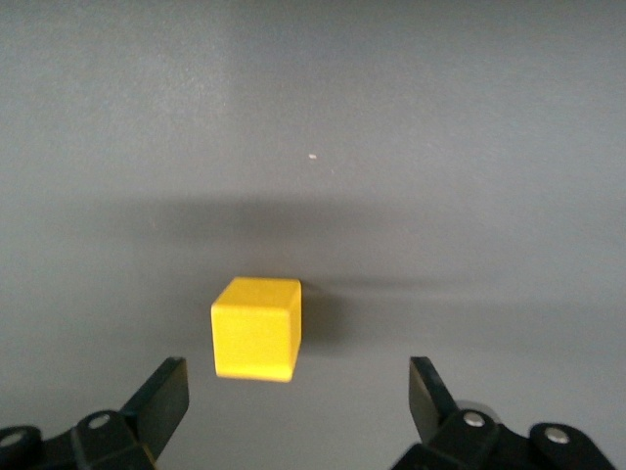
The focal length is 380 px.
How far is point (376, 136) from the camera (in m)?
0.243
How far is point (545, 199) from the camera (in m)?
0.242
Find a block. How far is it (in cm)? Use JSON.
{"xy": [257, 327], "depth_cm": 22.5}
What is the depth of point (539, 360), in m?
0.270
